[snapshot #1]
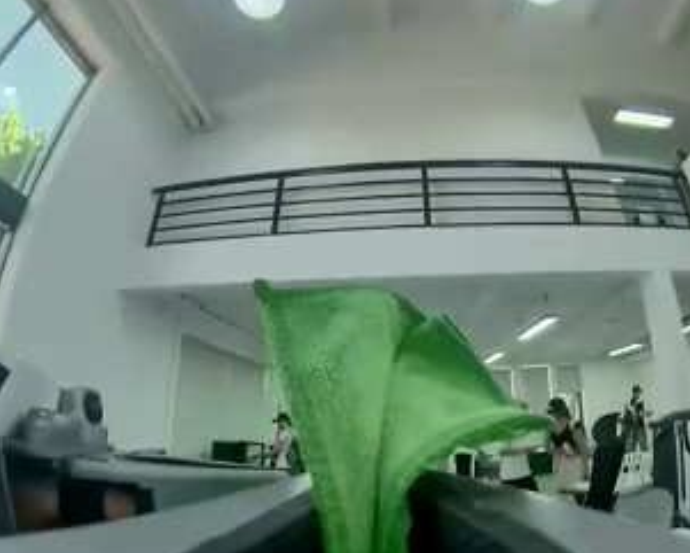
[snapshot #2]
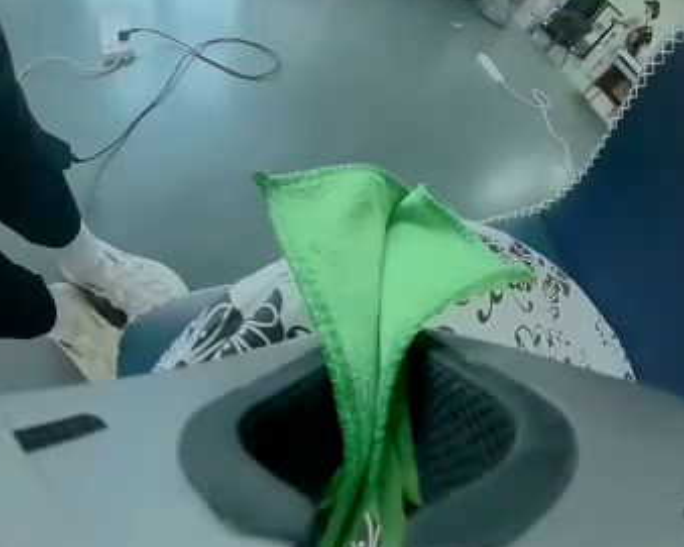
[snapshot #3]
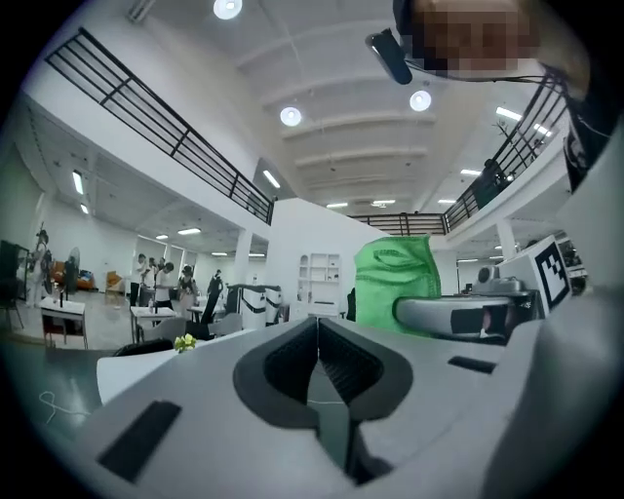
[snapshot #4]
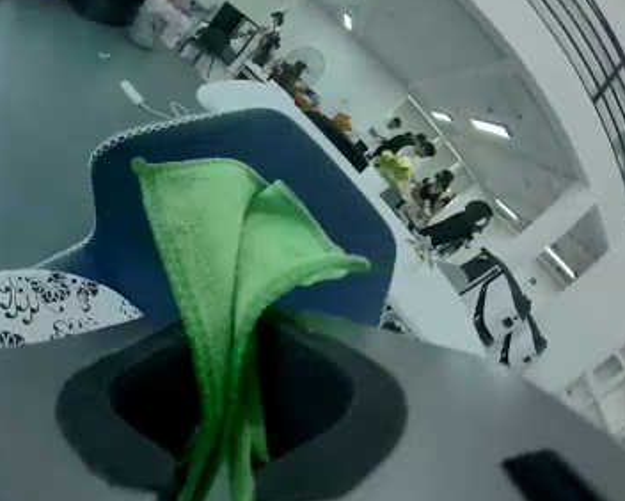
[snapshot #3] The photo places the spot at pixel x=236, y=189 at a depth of 3.24 m.
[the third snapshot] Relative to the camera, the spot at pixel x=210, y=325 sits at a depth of 1.31 m.
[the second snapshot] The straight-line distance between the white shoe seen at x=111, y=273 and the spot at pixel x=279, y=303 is 0.43 m.
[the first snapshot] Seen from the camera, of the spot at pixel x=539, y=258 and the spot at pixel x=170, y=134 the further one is the spot at pixel x=170, y=134.
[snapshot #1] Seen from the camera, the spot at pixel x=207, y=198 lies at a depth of 3.71 m.
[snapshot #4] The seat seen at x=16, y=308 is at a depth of 0.22 m.
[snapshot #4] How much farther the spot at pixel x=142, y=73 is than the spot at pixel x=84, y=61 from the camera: 0.44 m.
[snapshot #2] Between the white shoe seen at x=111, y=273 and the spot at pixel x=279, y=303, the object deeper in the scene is the white shoe seen at x=111, y=273.
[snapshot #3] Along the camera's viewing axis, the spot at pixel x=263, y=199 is 4.52 m out.
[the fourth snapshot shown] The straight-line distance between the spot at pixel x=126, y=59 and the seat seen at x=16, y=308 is 2.08 m.
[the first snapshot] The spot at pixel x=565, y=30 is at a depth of 3.87 m.
